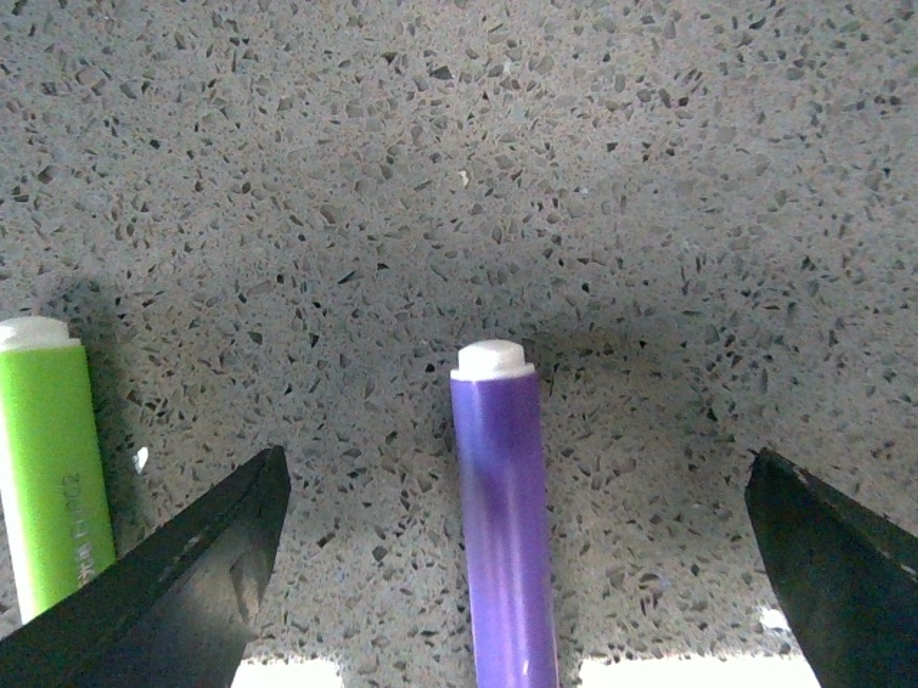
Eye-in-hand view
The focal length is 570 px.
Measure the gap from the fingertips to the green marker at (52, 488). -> 83 mm
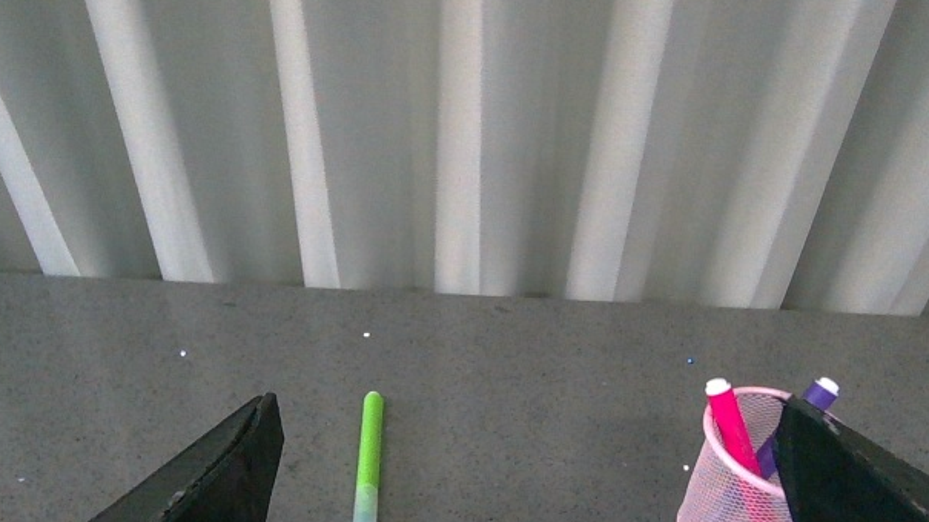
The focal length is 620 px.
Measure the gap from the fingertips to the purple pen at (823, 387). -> 341 mm
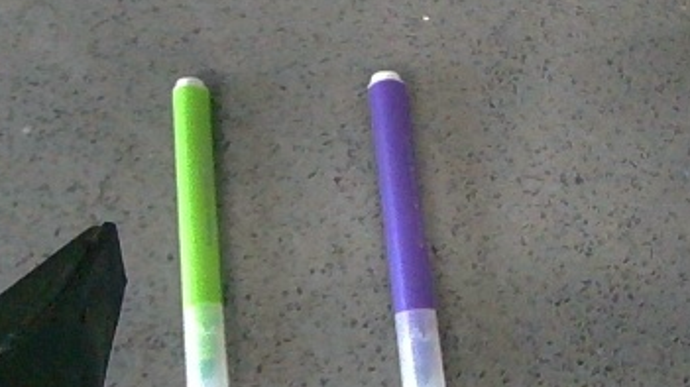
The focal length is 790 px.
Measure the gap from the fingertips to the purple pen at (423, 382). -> 195 mm
